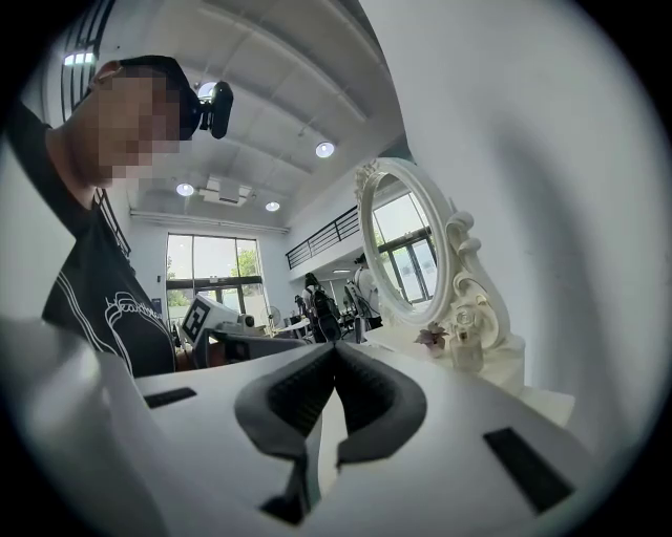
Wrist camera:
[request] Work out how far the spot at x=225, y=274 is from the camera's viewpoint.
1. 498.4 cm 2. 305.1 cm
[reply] 1.
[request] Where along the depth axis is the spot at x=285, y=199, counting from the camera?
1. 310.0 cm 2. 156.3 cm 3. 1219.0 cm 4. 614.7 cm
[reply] 4.
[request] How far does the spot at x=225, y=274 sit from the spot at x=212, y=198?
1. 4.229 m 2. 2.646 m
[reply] 2.
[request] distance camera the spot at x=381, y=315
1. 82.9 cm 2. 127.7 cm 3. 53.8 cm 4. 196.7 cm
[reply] 1.
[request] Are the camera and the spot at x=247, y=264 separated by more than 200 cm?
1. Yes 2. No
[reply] 1.
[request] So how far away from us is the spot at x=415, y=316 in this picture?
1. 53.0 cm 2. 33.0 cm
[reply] 1.
